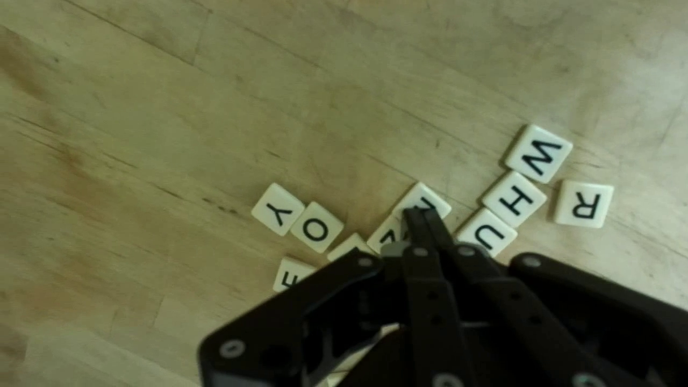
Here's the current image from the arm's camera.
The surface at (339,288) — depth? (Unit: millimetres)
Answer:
106 millimetres, roughly.
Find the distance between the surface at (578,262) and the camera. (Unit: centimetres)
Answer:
17.2 centimetres from the camera.
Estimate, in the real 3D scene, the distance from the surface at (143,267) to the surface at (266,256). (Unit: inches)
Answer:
Best guess: 2.6 inches.
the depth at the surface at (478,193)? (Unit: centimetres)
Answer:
That's 16.7 centimetres.
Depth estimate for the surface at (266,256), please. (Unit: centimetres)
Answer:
Roughly 19.0 centimetres.
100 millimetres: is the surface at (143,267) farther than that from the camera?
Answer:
yes
